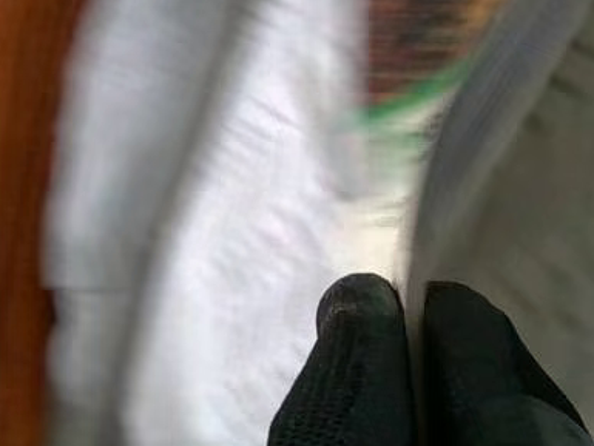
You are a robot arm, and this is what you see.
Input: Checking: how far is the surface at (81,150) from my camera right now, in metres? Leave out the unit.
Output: 0.380
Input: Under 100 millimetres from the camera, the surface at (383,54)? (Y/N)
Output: N
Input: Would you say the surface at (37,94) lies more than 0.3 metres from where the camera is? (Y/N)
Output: Y
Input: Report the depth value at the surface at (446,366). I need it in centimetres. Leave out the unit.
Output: 6.8
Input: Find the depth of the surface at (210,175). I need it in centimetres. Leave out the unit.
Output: 35.5
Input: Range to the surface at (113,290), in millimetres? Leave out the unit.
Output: 405
